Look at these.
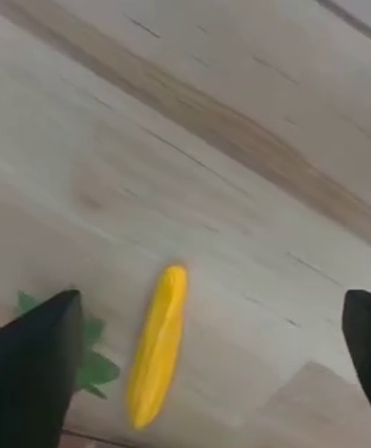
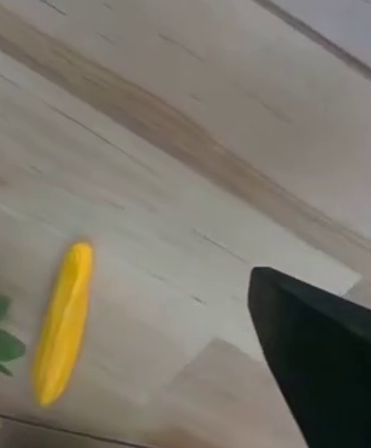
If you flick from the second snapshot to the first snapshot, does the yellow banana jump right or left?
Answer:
right
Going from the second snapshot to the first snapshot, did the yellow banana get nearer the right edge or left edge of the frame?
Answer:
right edge
